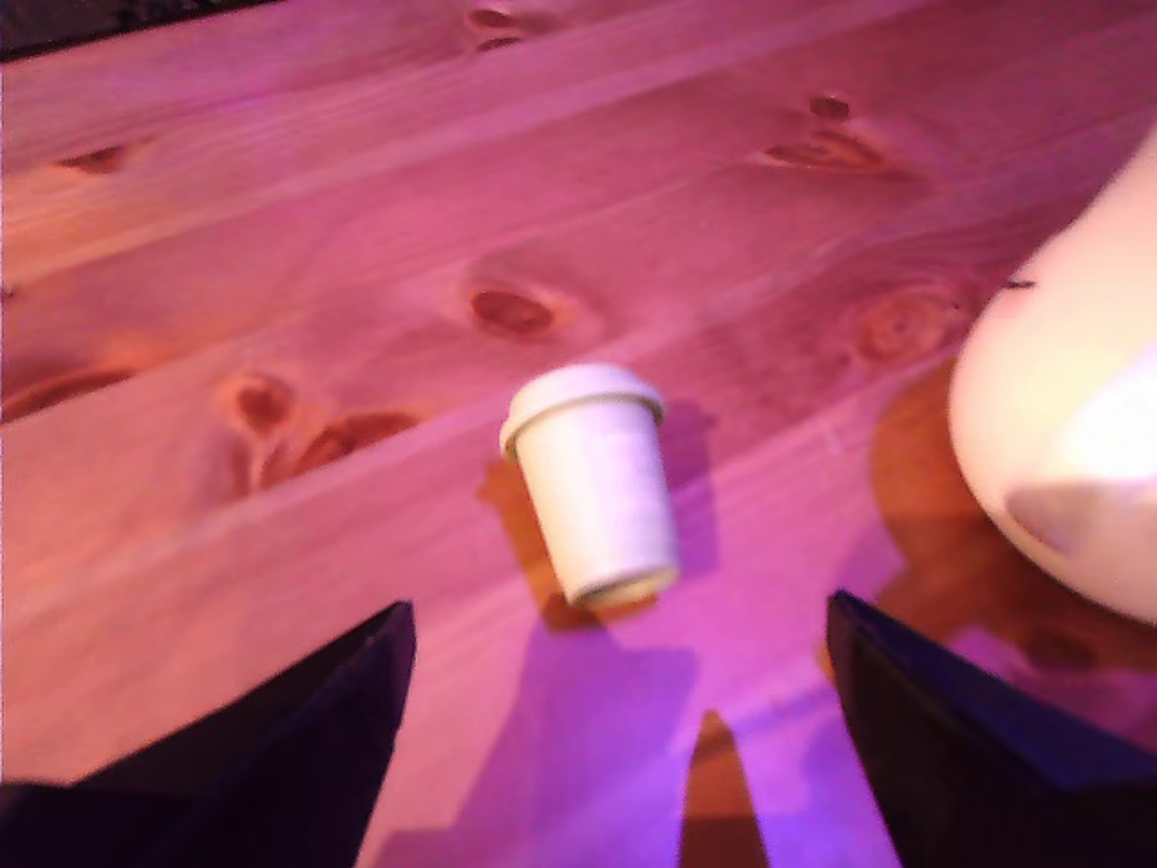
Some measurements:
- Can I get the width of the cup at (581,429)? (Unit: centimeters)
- 3 centimeters or so.
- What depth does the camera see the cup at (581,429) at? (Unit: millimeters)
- Maybe 158 millimeters.
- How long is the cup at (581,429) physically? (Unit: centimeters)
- Roughly 5 centimeters.
